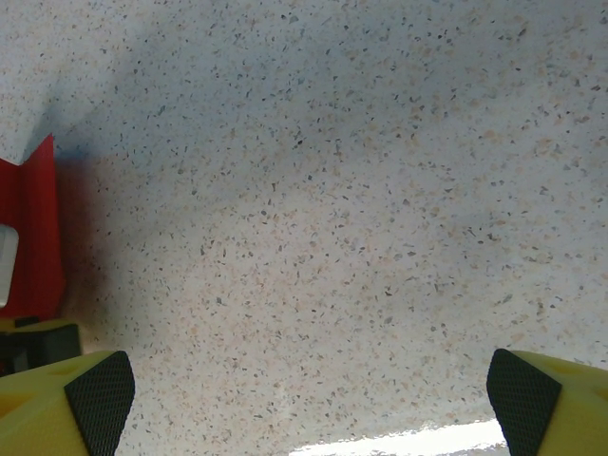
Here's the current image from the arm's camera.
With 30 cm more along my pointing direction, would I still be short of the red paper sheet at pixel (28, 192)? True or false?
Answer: false
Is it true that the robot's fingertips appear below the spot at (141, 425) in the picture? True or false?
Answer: false
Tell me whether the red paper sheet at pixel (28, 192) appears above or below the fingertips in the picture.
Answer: above
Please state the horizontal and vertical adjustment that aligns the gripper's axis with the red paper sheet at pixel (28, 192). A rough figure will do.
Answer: left: 8 in; down: 1 in
